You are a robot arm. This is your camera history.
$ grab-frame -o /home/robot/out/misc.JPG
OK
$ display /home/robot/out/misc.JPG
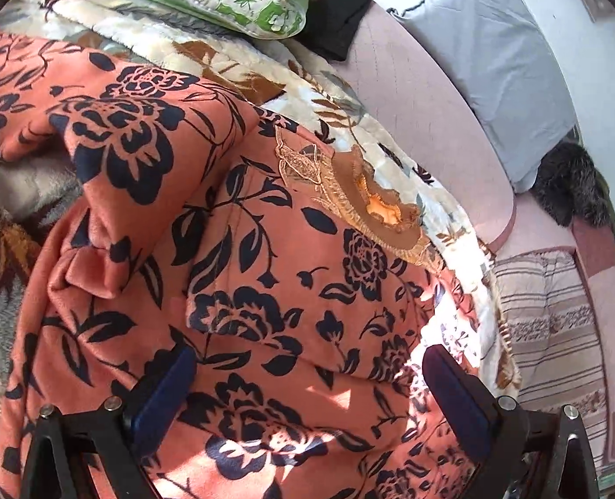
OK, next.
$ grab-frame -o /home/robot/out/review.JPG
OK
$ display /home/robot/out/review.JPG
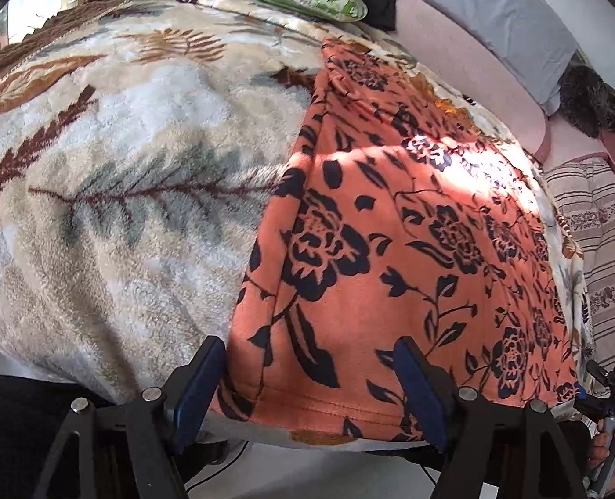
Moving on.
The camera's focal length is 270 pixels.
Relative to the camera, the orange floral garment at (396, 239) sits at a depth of 0.18 metres.
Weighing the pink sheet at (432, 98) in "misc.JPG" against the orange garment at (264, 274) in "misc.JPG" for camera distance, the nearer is the orange garment.
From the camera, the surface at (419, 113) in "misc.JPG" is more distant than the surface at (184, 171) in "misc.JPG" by 0.32 metres.
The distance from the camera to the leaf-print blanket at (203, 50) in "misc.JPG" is 0.20 metres.
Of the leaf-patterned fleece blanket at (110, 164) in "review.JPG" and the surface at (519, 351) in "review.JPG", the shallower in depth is the leaf-patterned fleece blanket at (110, 164) in "review.JPG".
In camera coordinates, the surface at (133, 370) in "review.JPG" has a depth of 0.10 metres.
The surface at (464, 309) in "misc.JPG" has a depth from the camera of 0.36 metres.
